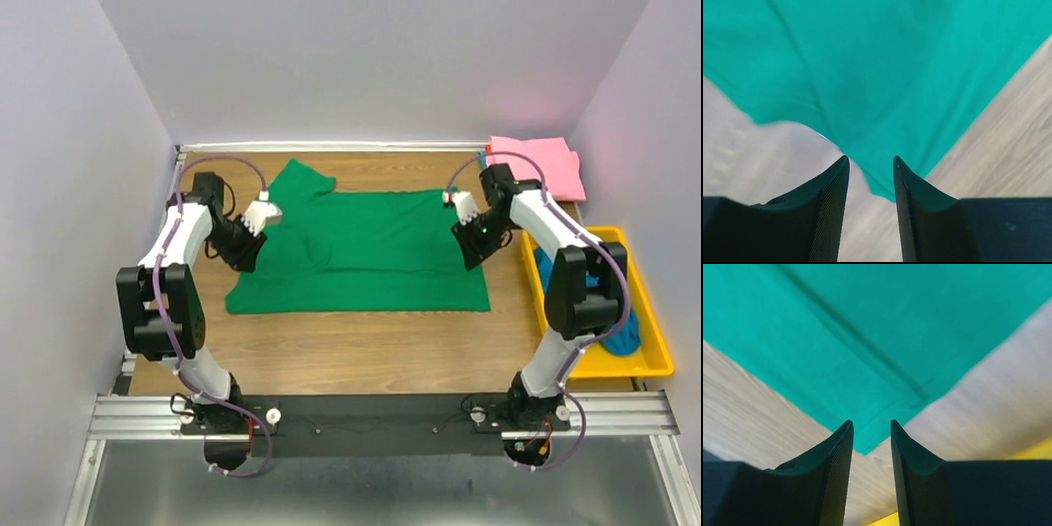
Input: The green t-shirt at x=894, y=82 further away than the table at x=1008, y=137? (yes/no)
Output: No
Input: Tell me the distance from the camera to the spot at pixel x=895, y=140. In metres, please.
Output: I'd say 0.236 m.
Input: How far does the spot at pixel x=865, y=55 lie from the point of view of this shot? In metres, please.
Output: Close to 0.199 m.
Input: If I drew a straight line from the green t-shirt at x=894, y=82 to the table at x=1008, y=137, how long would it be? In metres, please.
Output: Around 0.153 m, point to point.
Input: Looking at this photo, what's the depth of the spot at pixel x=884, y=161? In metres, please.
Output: It's 0.245 m away.
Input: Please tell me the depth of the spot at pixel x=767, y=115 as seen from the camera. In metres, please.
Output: 0.213 m, roughly.
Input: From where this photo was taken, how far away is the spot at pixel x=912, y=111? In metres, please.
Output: I'd say 0.225 m.
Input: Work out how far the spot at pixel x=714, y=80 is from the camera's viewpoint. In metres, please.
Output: 0.195 m, roughly.
